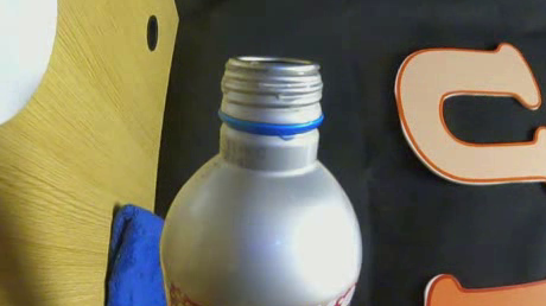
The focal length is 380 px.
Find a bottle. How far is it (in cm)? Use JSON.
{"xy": [260, 227], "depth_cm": 8.9}
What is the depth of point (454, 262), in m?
0.391
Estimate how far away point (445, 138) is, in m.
0.468
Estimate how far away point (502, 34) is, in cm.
56.1
